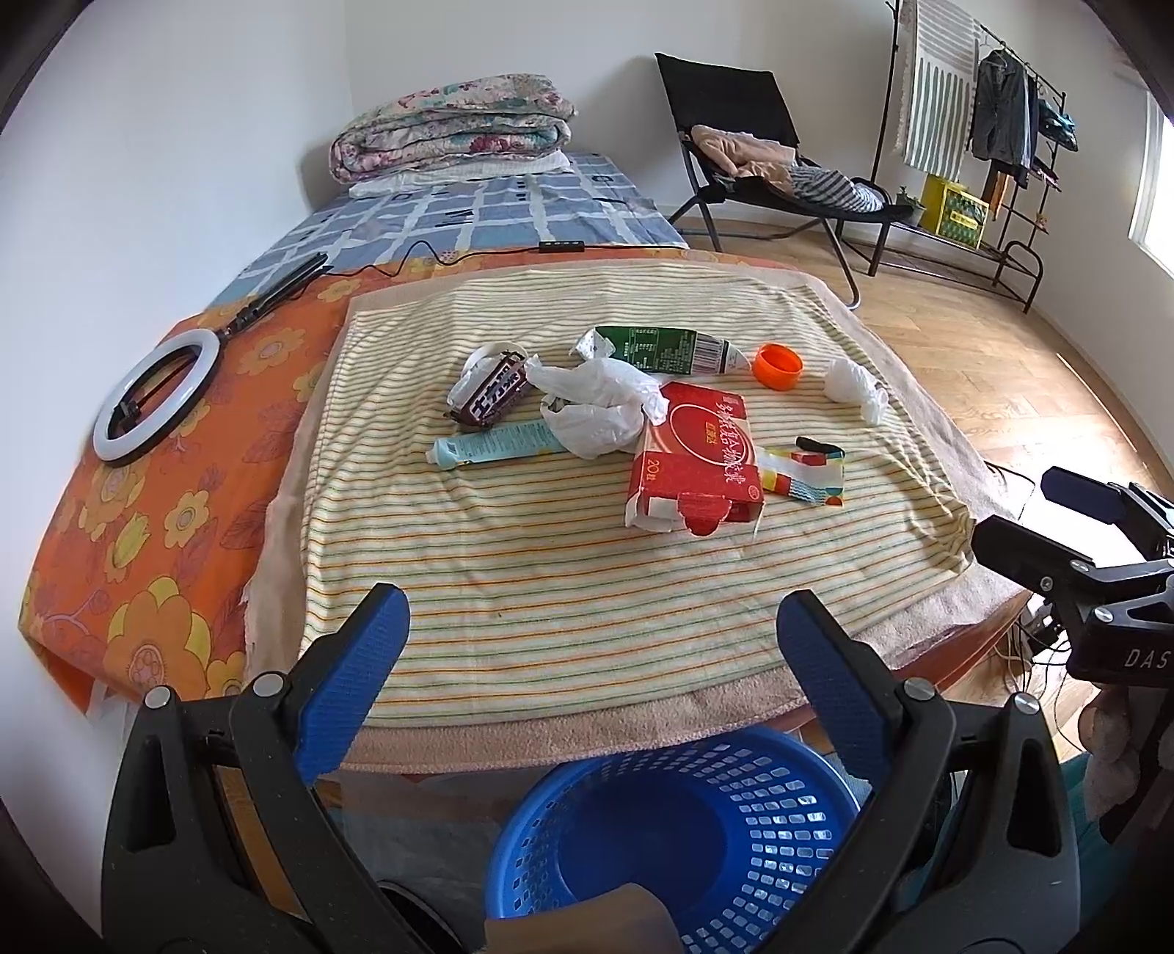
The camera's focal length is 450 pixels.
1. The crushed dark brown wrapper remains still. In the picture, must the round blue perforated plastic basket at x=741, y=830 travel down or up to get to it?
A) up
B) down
A
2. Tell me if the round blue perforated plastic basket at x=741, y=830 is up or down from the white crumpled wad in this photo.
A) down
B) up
A
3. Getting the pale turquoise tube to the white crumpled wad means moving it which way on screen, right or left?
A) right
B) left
A
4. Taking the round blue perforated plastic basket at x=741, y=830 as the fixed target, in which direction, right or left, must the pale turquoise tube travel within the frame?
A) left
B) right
B
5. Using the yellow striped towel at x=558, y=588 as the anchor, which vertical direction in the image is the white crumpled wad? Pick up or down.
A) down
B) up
B
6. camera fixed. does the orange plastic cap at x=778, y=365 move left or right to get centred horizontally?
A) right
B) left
B
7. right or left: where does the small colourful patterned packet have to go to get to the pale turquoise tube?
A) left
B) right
A
